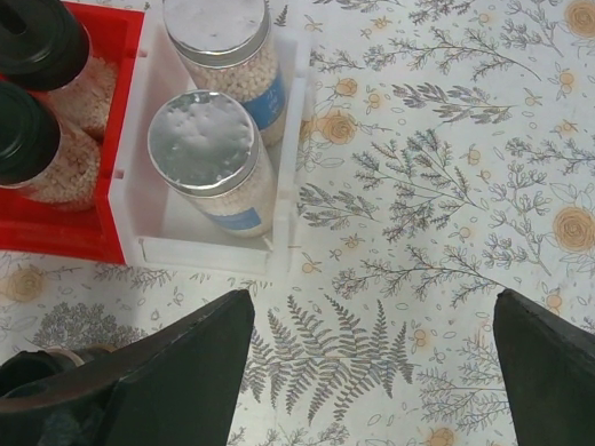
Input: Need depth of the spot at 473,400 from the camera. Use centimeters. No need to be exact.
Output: 38 cm
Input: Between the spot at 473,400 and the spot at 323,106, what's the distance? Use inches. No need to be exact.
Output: 11 in
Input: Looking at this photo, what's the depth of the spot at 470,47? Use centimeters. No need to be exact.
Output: 44 cm
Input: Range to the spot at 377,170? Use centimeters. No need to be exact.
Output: 42 cm
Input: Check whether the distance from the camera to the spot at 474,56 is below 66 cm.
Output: yes
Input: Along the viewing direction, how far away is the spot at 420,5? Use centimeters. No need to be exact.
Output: 45 cm
